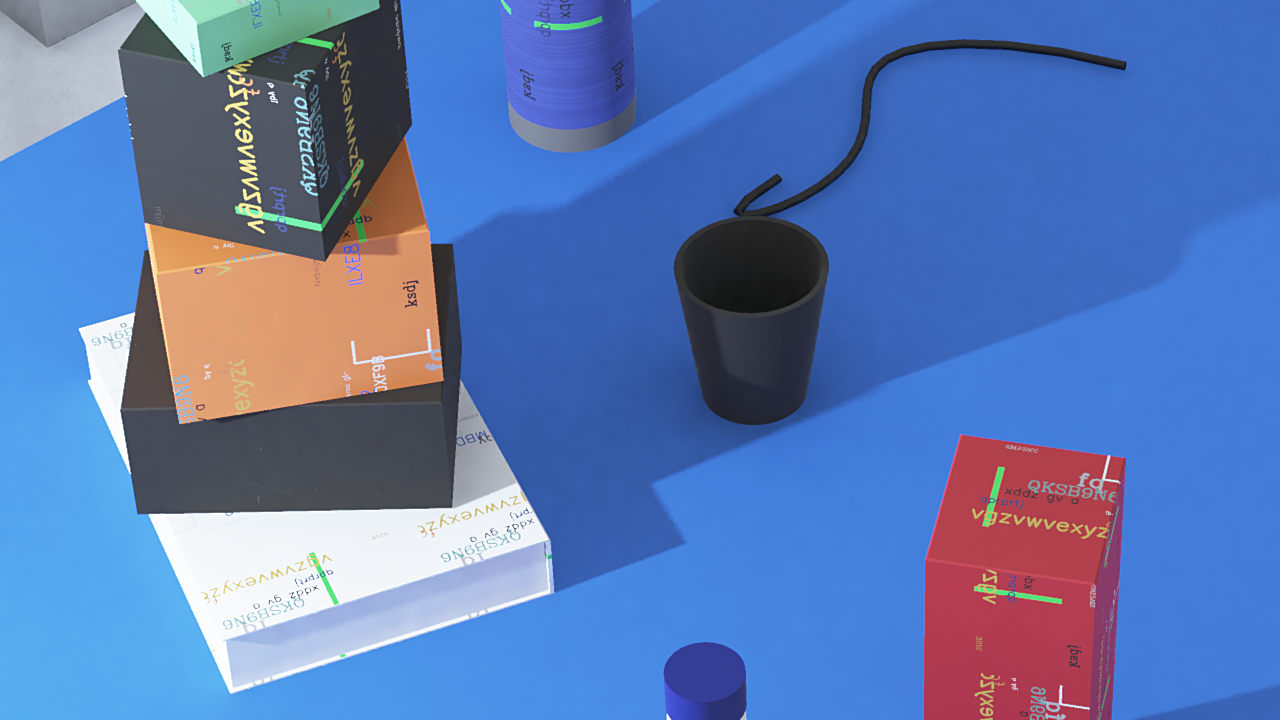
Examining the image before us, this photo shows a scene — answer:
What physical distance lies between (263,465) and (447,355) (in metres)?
0.095

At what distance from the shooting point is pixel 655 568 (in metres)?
1.879

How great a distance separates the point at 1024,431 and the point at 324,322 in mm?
350

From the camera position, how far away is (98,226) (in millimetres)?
2072

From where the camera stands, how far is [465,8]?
7.197 ft

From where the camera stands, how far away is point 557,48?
205.7 cm

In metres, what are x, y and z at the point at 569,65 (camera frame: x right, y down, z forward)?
(-0.035, -0.146, 2.064)

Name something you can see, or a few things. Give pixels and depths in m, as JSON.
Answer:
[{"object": "cup", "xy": [752, 314], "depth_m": 1.889}]

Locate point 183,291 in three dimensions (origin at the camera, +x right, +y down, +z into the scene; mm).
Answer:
(-194, -29, 1765)

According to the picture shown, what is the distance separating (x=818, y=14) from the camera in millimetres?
2178

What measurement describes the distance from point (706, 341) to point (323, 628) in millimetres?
227

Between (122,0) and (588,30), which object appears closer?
(588,30)

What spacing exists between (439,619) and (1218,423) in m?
0.378

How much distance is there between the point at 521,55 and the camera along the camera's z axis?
6.794 ft

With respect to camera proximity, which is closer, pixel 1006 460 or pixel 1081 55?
pixel 1006 460

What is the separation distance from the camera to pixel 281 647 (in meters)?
1.828

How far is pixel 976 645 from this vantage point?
162.9cm

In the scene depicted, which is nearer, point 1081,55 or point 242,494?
point 242,494
